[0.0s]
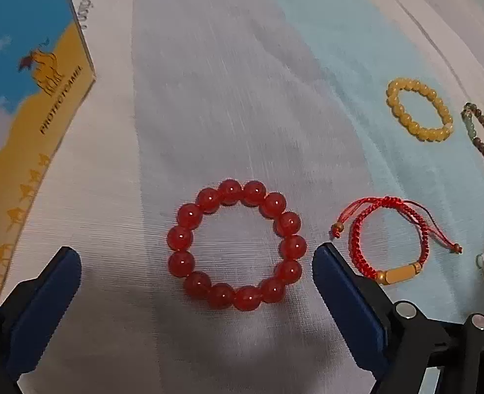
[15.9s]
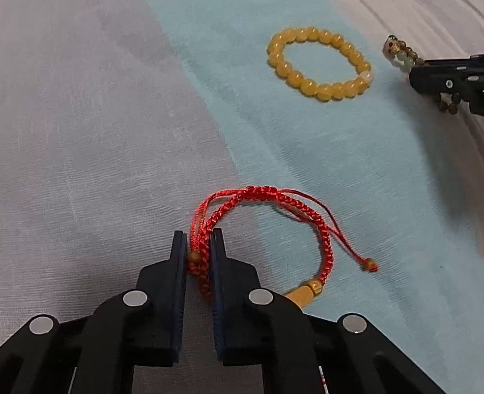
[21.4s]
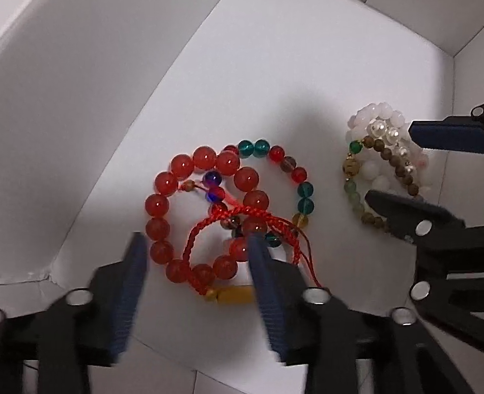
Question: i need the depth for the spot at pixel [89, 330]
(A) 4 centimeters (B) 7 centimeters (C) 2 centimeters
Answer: (B)

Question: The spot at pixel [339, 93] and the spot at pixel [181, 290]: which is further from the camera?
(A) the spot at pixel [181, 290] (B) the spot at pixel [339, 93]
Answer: (B)

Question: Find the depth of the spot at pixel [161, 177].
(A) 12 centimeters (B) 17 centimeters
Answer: (B)

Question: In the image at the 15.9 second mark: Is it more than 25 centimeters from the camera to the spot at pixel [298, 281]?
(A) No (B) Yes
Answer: (A)

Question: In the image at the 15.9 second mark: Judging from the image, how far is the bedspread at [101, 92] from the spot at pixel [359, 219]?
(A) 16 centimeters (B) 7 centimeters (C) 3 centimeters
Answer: (A)

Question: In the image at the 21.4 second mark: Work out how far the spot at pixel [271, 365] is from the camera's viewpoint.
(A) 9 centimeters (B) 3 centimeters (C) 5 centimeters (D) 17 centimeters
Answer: (D)

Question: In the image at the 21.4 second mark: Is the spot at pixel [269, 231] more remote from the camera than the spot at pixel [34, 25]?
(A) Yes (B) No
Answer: (A)

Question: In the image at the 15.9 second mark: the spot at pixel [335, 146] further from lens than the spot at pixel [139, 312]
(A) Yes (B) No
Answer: (A)

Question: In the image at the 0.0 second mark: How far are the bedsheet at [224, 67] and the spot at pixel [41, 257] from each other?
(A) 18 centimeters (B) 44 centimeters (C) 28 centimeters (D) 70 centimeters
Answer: (A)

